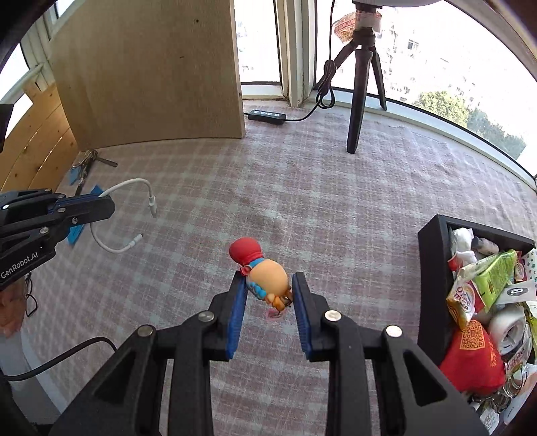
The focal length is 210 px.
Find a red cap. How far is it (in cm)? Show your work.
Pixel: (245, 250)
Endpoints: (231, 257), (258, 244)
Span in the image = sqrt((258 - 231)^2 + (257 - 244)^2) = 30 px
Physical span: about 1.8 cm
Distance from the camera = focal length * physical span / span in the image = 210 * 1.8 / 30 = 12.6 cm
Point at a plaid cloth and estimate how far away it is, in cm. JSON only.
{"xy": [338, 217], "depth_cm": 22.8}
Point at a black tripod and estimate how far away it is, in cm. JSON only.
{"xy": [362, 62], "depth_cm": 18.7}
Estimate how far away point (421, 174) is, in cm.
24.9
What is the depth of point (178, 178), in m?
0.280
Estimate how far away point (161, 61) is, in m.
0.209
